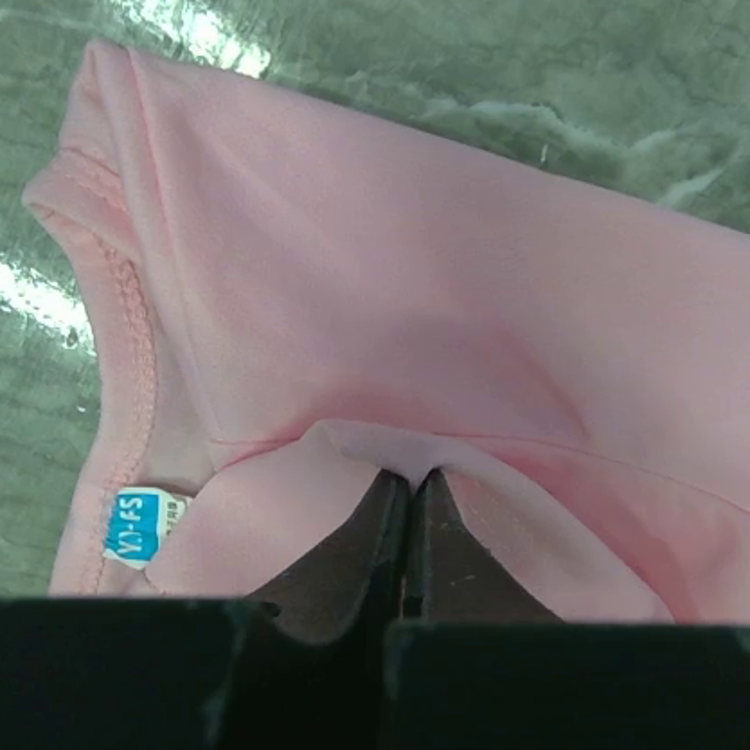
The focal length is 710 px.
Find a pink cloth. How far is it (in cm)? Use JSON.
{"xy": [689, 419], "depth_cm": 20.2}
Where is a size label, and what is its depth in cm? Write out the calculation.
Position in the image: (146, 511)
Edges: (110, 518), (165, 533)
Apparent size = sqrt((165 - 110)^2 + (533 - 518)^2) = 57 px
True size ≈ 1.5 cm
Distance from the camera = focal length * true size / apparent size = 710 * 1.5 / 57 = 18.7 cm
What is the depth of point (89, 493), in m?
0.182
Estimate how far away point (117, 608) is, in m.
0.034
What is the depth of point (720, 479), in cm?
21.1
